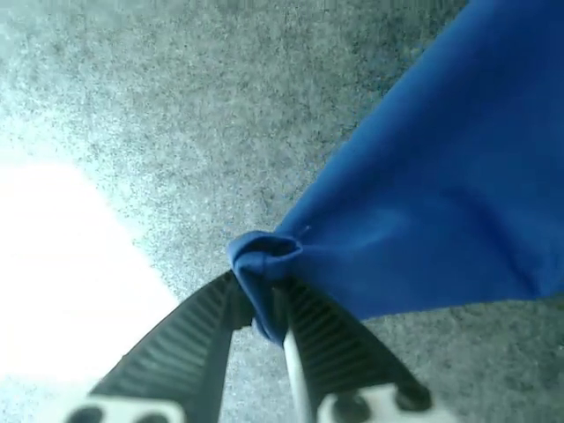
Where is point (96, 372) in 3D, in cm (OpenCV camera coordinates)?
(-11.8, 10.2, 25.6)

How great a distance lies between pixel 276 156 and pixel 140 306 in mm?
123

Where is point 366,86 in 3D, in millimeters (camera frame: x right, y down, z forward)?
(42, -61, 195)

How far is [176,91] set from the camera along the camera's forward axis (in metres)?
0.209

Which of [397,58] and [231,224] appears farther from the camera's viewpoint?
[231,224]

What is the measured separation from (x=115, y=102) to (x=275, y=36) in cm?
9.2

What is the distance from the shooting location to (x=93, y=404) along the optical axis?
0.073 metres

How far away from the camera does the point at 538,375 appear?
0.216m

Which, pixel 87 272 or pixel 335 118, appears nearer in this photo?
pixel 335 118

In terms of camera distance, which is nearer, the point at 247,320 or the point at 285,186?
the point at 247,320

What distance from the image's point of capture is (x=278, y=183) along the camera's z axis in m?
0.212

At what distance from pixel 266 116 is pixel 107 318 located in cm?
15.6

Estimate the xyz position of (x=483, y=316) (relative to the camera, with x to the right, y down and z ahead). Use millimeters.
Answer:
(108, 56, 213)

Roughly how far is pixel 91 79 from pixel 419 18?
0.169 meters

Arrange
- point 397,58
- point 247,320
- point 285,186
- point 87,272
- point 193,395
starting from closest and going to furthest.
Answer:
1. point 193,395
2. point 247,320
3. point 397,58
4. point 285,186
5. point 87,272

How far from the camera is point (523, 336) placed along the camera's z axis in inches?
8.37

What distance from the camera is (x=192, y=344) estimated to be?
0.311ft

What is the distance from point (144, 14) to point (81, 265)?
0.479ft

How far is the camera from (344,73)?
0.195 metres

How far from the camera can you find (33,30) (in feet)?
0.694

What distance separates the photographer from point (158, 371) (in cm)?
8.6

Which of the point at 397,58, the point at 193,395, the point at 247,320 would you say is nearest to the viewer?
the point at 193,395

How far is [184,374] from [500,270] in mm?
154
